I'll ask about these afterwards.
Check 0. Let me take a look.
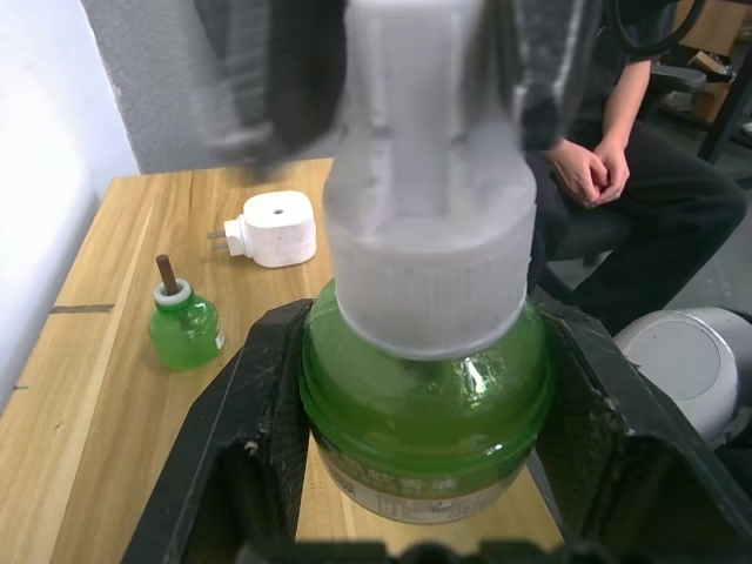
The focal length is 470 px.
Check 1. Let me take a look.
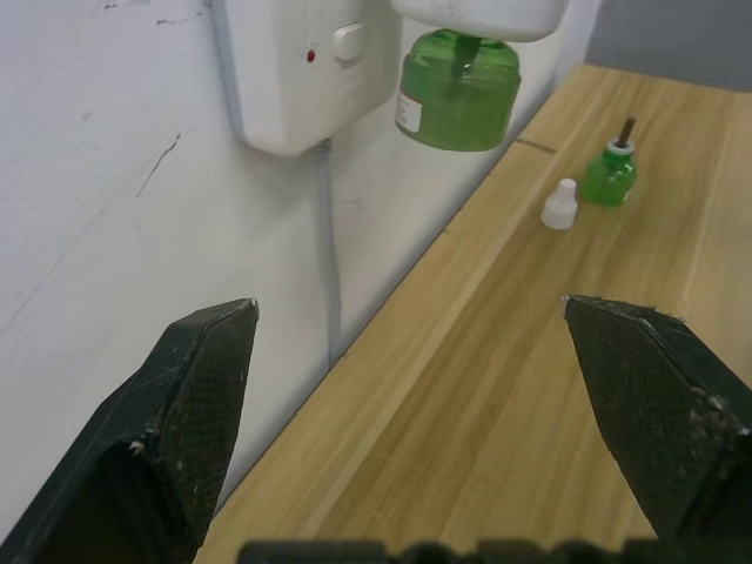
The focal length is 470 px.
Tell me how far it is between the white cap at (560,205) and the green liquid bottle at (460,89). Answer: 27 cm
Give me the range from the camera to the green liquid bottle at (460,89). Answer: Its depth is about 16 cm.
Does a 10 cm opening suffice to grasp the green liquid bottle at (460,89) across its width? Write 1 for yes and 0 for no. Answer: 1
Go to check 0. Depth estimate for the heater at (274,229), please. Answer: That's 36 cm.
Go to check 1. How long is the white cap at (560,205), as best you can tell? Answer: 5 cm.
